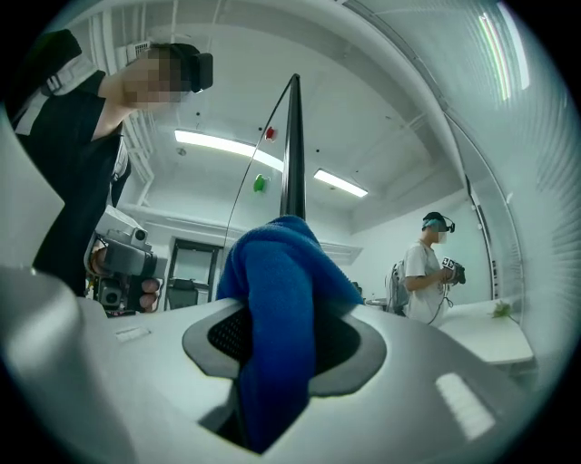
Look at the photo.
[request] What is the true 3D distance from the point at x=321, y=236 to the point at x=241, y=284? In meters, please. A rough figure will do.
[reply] 3.08
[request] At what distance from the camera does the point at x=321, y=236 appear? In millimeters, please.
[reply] 3056
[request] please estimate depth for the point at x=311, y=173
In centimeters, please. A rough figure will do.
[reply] 255
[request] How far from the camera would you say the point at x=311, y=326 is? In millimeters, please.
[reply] 71
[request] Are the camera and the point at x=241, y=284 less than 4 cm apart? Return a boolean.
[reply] False
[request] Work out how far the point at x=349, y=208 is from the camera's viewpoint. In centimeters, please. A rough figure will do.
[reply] 358
